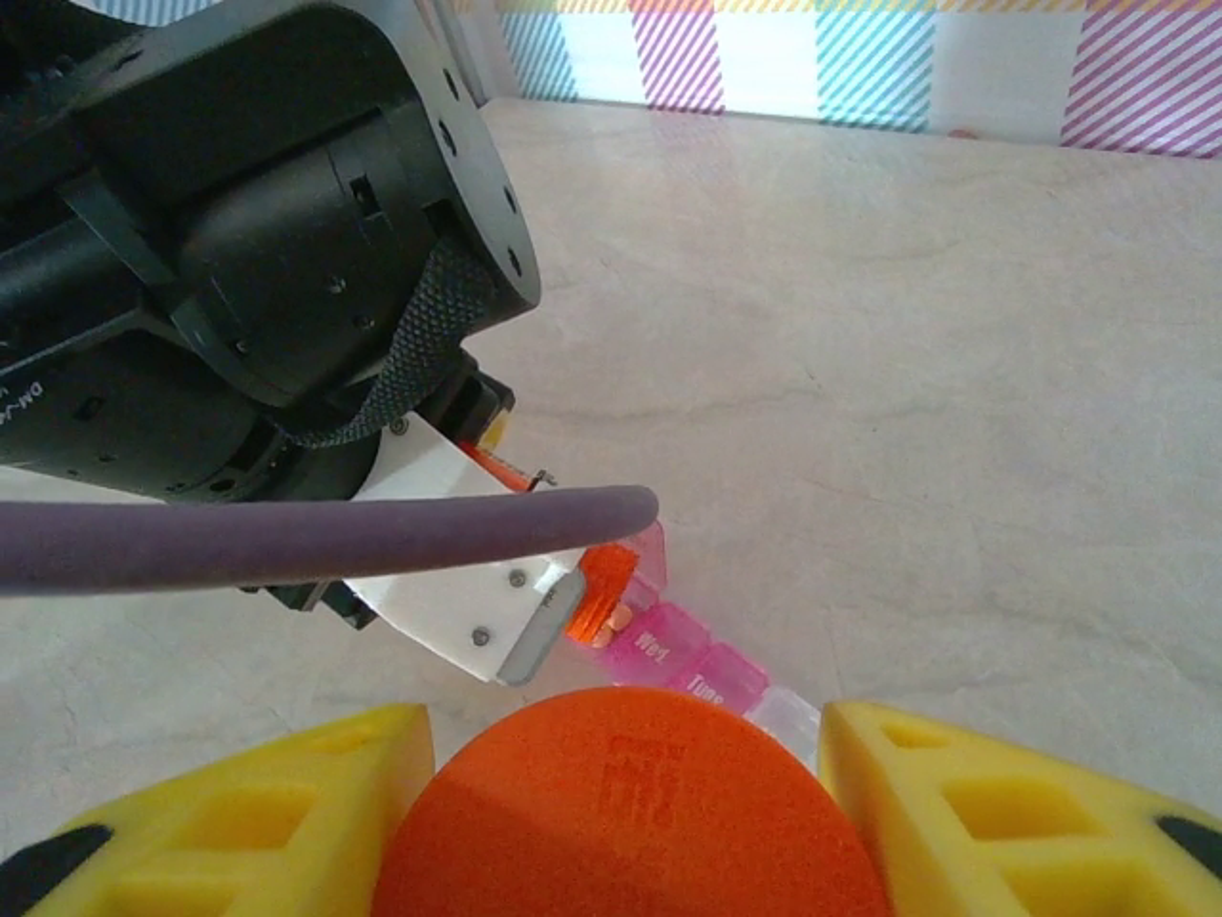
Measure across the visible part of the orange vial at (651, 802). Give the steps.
True size: about 3.9 cm
Edges: (415, 802), (833, 802)
Size in the image = 833 - 415 = 418 px
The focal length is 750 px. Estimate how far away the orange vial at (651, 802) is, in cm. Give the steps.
Distance = focal length * true size / size in the image = 750 * 3.9 / 418 = 7.0 cm
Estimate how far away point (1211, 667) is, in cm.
25.8
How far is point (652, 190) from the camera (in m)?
0.582
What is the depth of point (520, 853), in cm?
6.7
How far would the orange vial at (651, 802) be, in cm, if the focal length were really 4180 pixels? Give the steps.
Distance = focal length * true size / size in the image = 4180 * 3.9 / 418 = 39.0 cm
